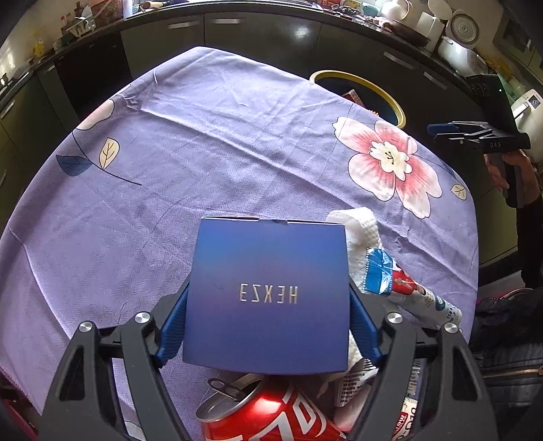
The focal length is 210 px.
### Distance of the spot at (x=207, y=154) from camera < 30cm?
Yes.

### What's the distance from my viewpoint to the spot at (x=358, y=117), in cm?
Around 25.8cm.

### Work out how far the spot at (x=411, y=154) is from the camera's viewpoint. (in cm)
Around 24.3cm.

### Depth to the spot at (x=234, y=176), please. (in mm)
Around 187mm.

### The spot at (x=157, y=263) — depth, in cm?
Around 14.6cm.

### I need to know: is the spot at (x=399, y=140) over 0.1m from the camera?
Yes.

